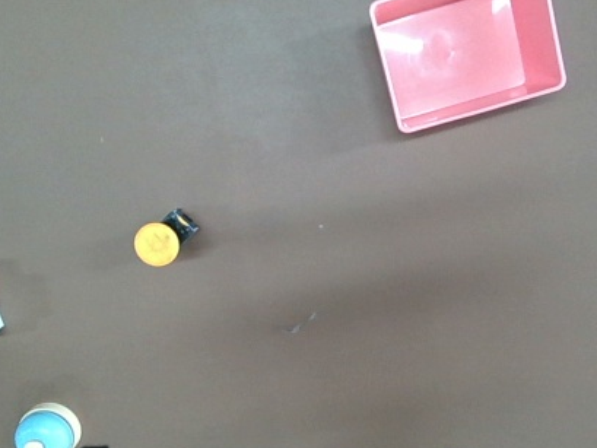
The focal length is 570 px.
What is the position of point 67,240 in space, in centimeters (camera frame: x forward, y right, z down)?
(58.2, -23.4, 1.7)

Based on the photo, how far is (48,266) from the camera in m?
0.587

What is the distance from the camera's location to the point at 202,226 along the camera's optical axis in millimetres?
574

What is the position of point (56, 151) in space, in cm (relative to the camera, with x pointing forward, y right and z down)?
(56.6, -23.7, -7.1)

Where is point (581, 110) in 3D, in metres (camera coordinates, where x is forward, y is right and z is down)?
(0.537, 0.272, -0.109)

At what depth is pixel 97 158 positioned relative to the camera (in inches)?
22.29

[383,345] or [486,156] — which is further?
[383,345]

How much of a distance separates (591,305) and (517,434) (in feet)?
0.532

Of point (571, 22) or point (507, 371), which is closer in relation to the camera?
point (571, 22)

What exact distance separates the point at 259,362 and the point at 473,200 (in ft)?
0.912

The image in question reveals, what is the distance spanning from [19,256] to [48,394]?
156 millimetres

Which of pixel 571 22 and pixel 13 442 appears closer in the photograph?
pixel 571 22

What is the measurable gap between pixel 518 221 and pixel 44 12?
0.496m

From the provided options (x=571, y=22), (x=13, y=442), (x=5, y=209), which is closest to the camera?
(x=571, y=22)

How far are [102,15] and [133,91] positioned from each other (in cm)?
7.2

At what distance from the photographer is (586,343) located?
1.892 feet

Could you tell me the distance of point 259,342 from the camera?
0.592 metres

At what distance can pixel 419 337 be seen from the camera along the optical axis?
0.583 meters

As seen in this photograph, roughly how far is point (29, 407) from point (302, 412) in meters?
0.300

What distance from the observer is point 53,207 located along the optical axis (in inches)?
22.69

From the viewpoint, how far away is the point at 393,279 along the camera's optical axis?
1.883ft

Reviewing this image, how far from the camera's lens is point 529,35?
508 mm

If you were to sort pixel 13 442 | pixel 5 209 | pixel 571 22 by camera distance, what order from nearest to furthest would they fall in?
pixel 571 22 → pixel 5 209 → pixel 13 442
